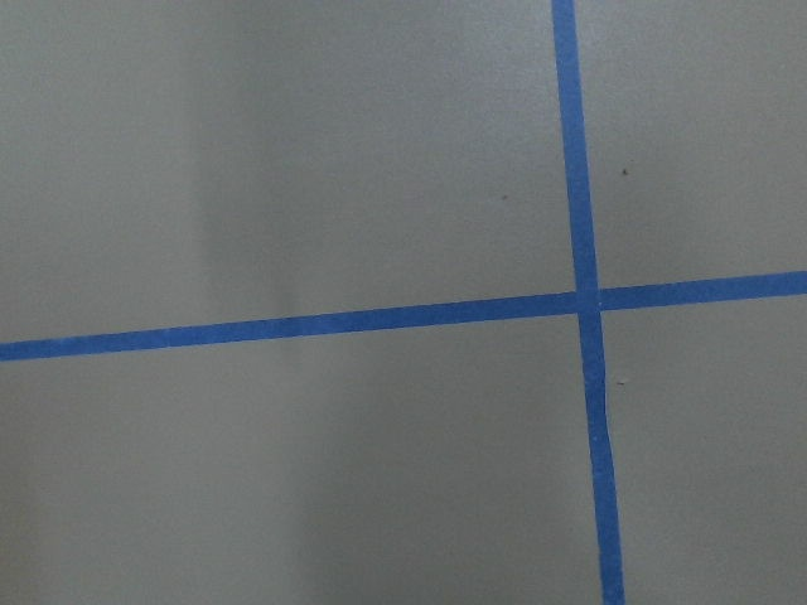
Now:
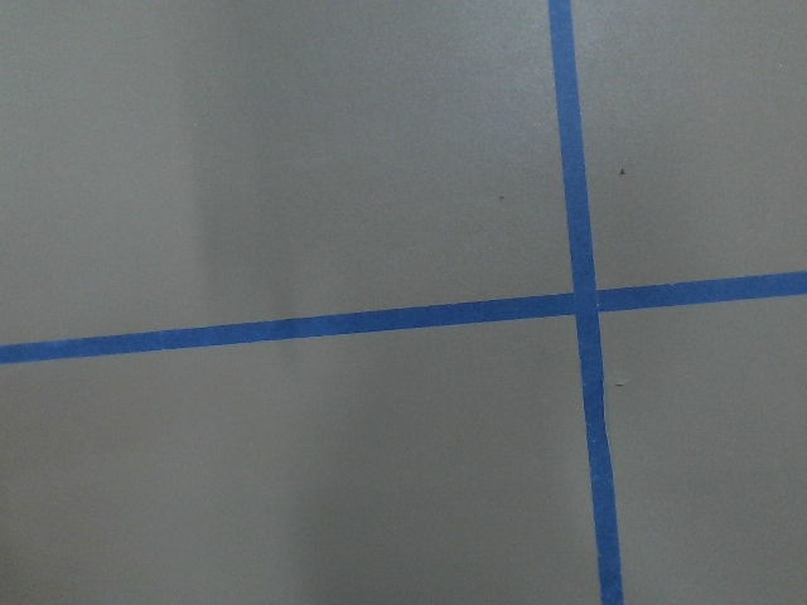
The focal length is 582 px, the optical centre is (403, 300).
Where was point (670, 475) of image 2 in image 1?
[671, 473]
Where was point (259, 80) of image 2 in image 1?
[263, 79]
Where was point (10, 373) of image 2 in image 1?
[16, 370]
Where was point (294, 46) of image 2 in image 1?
[299, 46]
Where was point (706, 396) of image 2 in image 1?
[707, 395]
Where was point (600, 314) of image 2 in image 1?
[602, 313]
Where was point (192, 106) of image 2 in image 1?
[197, 105]
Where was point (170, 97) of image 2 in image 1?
[176, 97]
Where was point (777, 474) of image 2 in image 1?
[778, 472]
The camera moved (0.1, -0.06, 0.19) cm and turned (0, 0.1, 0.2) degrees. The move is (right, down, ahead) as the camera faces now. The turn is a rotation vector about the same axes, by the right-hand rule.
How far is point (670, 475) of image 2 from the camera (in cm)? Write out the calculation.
In image 1: (671, 473)
Lens distortion: small
Without the rotation = (671, 473) rotated by (0, -0.1, -0.2) degrees = (670, 472)
Disparity in y = 472 - 475 = -3 px, too small to triangulate
Depth ~ 26.3 cm
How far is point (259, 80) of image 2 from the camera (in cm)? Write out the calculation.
In image 1: (263, 79)
Lens distortion: small
Without the rotation = (263, 79) rotated by (0, -0.1, -0.2) degrees = (261, 79)
Disparity in x = 261 - 259 = 2 px, too small to triangulate
Depth ~ 29.3 cm
